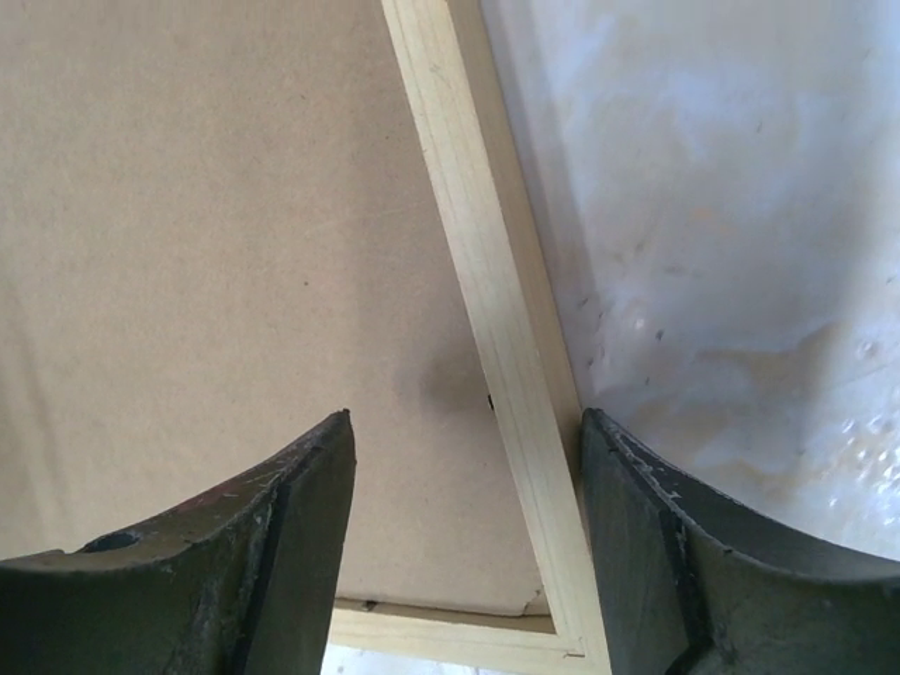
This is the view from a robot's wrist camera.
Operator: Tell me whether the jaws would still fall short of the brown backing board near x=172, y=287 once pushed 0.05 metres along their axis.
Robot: yes
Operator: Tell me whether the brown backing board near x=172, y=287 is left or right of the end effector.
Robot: Should be left.
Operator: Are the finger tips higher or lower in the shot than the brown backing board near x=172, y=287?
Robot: The finger tips are lower in the shot.
